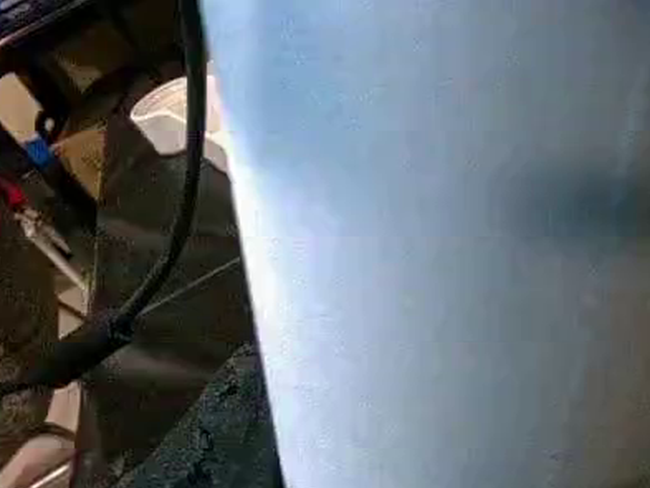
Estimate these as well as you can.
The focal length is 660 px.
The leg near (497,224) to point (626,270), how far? 0.011 m
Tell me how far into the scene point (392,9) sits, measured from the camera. 0.044 m
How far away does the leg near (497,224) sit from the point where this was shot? 0.047 m
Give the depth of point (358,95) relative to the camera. 0.047 m
